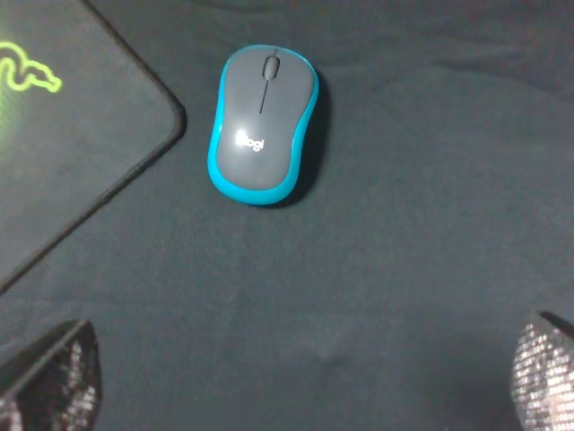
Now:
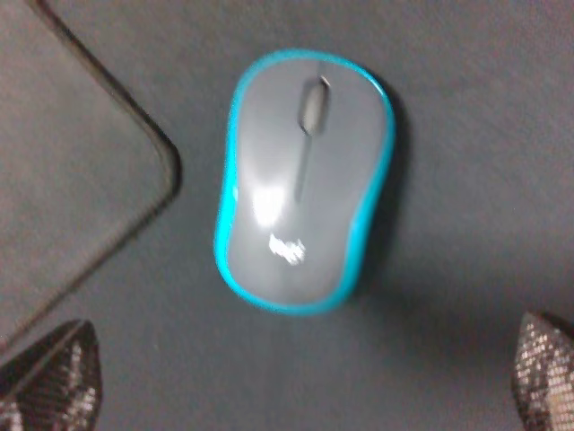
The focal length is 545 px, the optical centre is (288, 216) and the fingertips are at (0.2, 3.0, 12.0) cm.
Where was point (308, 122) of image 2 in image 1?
[266, 73]
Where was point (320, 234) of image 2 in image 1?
[275, 135]
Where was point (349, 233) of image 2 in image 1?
[293, 139]
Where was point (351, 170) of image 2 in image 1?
[293, 101]
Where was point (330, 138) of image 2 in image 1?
[281, 85]
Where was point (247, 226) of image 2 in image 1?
[229, 132]
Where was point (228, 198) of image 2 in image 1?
[217, 121]
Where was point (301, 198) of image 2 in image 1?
[262, 111]
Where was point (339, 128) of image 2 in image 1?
[286, 81]
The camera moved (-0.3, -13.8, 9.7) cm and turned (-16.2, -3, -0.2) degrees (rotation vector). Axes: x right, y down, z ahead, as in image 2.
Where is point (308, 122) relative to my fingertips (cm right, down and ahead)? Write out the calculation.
Same point in image 1: (266, 73)
Lens distortion: small
With the camera's turn undone = (266, 73) rotated by (16.2, 3, 0.2) degrees = (295, -110)
Parallax in y = -110 - 122 = -232 px
Pixels from centre = -110 - 216 = -326 px
Depth = (focal length * move down - pixels from centre * move ahead) / parallax = (545 * (-13.8) - (-326) * 9.7) / (-232) = (-7521 - (-3162.2)) / (-232) = -4358.8 / (-232) = 18.8 cm
Right of the camera = (x - centre x) * depth / focal length = (308 - 288) * 18.8 / 545 = 0.7 cm
Down from the camera = (y - centre y) * depth / focal length = (122 - 216) * 18.8 / 545 = -3.2 cm
Offset = (right, down, depth) - fingertips = (0.7, -3.2, 18.8) - (0.2, 3.0, 12.0) = (0.5, -6.2, 6.8) cm
Between the fingers? no
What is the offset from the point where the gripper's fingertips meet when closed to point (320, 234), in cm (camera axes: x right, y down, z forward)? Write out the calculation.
Same point in image 1: (275, 135)
Lens distortion: small
With the camera's turn undone = (275, 135) rotated by (16.2, 3, 0.2) degrees = (304, -34)
Parallax in y = -34 - 234 = -268 px
Pixels from centre = -34 - 216 = -250 px
Depth = (focal length * move down - pixels from centre * move ahead) / parallax = (545 * (-13.8) - (-250) * 9.7) / (-268) = (-7521 - (-2425)) / (-268) = -5096 / (-268) = 19.0 cm
Right of the camera = (x - centre x) * depth / focal length = (320 - 288) * 19.0 / 545 = 1.1 cm
Down from the camera = (y - centre y) * depth / focal length = (234 - 216) * 19.0 / 545 = 0.6 cm
Offset = (right, down, depth) - fingertips = (1.1, 0.6, 19.0) - (0.2, 3.0, 12.0) = (0.9, -2.4, 7.0) cm
Between the fingers? no
